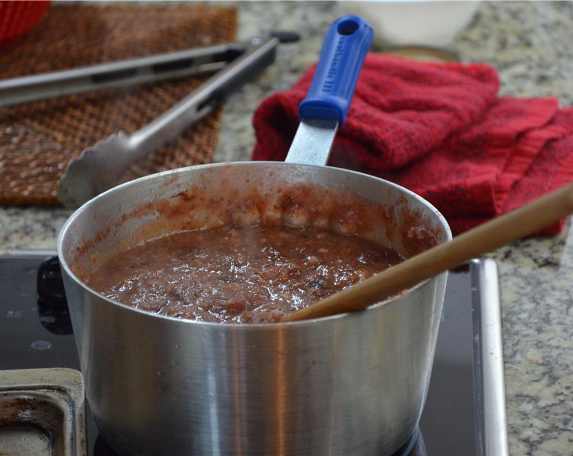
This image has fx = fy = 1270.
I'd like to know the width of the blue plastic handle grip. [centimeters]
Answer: 3 cm
